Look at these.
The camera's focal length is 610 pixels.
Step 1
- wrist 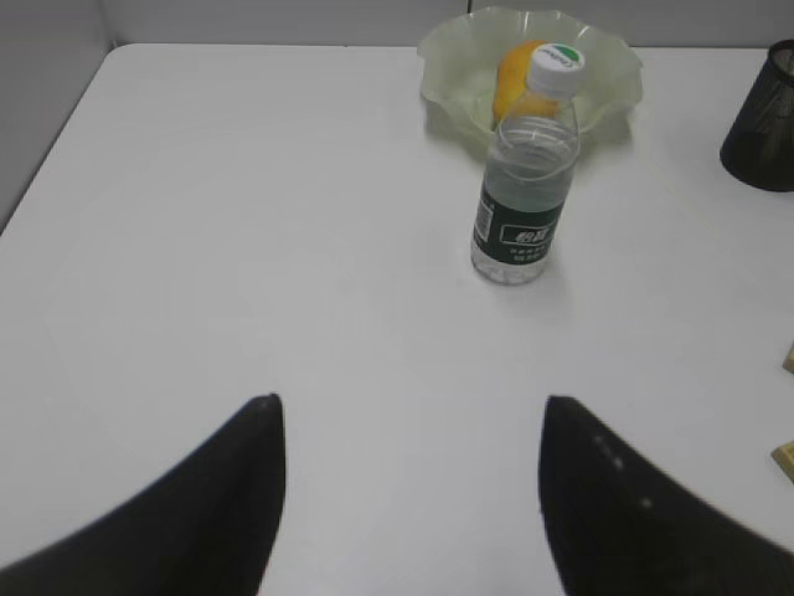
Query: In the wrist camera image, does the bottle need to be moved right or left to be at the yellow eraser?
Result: Right.
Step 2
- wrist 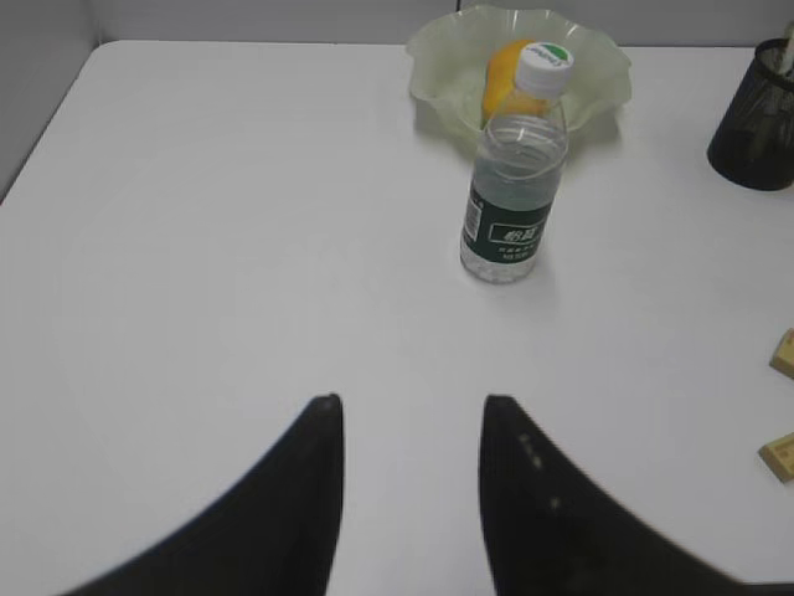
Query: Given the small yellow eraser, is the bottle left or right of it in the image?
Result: Left.
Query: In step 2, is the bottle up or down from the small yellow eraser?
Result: Up.
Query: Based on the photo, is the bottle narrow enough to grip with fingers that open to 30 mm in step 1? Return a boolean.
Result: False
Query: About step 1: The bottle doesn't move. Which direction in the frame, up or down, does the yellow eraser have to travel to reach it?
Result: Up.
